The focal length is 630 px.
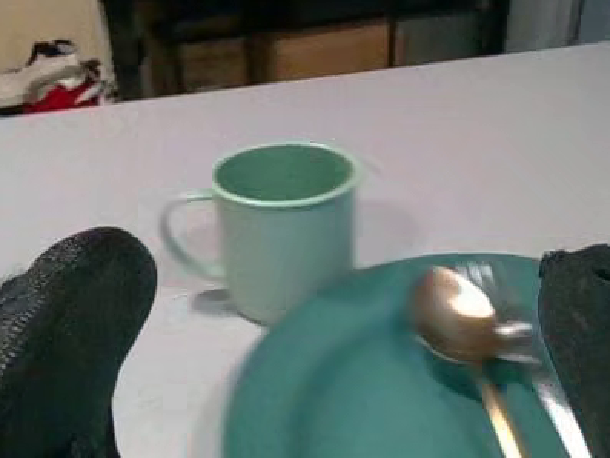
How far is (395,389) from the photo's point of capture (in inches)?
11.52

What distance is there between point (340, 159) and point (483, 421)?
0.532ft

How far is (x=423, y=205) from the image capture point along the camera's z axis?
0.465 metres

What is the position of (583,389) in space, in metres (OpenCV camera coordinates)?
(0.039, 0.022, 0.089)

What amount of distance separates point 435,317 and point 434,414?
4.4cm

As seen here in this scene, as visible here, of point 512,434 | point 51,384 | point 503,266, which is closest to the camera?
point 51,384

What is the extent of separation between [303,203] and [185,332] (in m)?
0.101

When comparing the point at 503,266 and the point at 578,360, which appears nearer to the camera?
the point at 578,360

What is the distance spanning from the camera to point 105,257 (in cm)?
8.6

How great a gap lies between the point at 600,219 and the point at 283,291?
0.243 metres

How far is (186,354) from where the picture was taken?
1.079 feet

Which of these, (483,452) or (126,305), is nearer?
(126,305)

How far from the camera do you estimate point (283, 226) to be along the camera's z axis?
316 mm

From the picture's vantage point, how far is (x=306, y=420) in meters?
0.271

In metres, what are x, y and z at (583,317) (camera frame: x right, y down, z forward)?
(0.039, 0.012, 0.089)

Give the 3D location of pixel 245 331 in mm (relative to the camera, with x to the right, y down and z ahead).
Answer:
(-33, 56, 347)

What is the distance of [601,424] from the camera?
85 millimetres

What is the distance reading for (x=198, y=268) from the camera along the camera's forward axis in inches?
15.01

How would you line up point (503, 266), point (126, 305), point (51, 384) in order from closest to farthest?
point (51, 384), point (126, 305), point (503, 266)

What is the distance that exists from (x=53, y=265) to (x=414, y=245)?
1.160 ft

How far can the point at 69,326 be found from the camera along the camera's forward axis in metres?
0.073

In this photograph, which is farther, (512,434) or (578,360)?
(512,434)

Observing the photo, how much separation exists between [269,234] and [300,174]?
0.071m
